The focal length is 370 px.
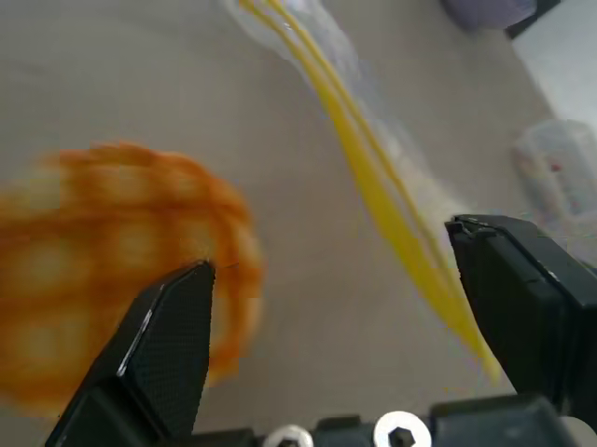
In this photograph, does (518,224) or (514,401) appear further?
(518,224)

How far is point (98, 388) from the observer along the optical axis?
0.06 m

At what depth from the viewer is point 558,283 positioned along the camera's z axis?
6.3cm

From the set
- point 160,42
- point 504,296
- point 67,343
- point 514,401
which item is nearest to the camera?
point 514,401

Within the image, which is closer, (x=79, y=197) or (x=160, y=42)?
(x=79, y=197)

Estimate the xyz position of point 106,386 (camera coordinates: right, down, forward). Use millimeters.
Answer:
(-31, 27, 61)

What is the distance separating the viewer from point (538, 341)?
0.213 feet

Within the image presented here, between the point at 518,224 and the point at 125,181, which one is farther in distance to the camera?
the point at 125,181

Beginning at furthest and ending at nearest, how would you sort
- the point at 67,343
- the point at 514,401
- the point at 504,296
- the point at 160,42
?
the point at 160,42
the point at 67,343
the point at 504,296
the point at 514,401

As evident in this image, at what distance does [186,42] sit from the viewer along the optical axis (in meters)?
0.19

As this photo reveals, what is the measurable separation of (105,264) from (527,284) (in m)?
0.11

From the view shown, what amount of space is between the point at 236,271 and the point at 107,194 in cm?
5.1

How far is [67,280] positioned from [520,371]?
0.383ft

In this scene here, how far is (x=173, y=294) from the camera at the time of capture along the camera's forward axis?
83 mm

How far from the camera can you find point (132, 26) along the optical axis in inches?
6.82

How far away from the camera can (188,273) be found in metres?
0.10

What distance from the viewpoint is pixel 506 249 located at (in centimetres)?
7.5

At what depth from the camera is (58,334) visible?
0.10m

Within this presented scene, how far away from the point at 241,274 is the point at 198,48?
129mm

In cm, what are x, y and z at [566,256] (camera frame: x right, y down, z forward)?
(5.2, 0.7, 6.9)

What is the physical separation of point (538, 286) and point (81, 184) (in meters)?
0.12

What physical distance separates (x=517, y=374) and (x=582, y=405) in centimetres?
1.2

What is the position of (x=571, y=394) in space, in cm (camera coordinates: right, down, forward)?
(4.9, 3.0, 6.4)
